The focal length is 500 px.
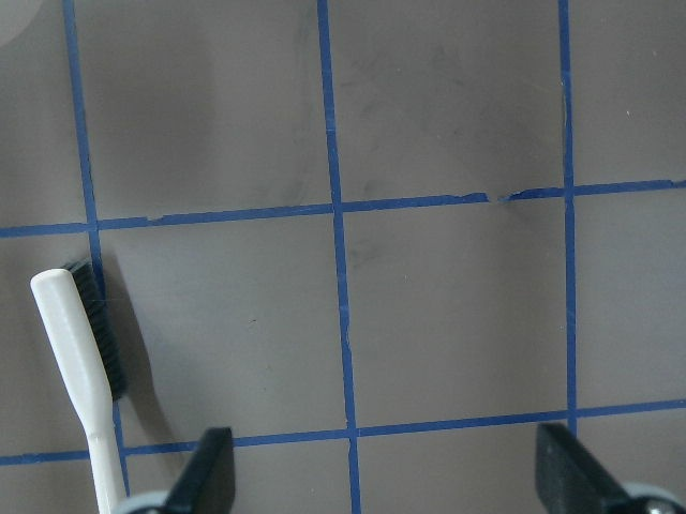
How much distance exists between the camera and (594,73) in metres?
0.495

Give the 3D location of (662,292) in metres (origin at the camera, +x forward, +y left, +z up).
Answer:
(0.523, -0.332, -0.042)

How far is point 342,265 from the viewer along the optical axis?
0.507 metres

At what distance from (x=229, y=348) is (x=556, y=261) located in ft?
1.152

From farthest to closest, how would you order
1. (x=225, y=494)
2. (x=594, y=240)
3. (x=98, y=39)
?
(x=594, y=240)
(x=98, y=39)
(x=225, y=494)

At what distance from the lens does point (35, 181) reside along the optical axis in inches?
19.11

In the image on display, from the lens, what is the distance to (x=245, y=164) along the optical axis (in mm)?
492

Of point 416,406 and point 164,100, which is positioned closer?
point 164,100

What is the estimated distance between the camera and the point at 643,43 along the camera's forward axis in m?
0.493

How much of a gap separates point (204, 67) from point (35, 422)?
40.4 centimetres

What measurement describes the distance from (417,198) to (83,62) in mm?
350

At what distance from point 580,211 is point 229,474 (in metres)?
0.472

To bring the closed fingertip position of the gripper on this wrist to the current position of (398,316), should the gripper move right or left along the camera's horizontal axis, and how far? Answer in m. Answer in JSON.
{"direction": "right", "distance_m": 0.040}

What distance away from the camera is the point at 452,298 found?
51.6cm

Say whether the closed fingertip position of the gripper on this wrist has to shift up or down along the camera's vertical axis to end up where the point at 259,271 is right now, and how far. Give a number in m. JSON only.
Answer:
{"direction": "up", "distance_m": 0.042}

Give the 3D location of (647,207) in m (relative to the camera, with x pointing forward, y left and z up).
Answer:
(0.512, -0.310, 0.048)

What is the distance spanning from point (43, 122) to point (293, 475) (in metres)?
0.439

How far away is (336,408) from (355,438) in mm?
39

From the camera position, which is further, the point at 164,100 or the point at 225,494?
the point at 164,100

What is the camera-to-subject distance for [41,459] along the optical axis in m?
0.519

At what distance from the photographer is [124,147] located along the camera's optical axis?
1.592 feet

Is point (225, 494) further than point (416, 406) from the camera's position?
No

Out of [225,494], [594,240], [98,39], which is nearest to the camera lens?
[225,494]

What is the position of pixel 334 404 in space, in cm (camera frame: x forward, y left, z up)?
(52.4, 1.5, -15.9)

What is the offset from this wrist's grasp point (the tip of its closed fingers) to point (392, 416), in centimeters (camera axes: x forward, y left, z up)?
(36.8, -3.5, -11.3)

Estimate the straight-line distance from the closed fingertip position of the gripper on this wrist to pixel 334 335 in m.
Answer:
0.358

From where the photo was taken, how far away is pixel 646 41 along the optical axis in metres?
0.493
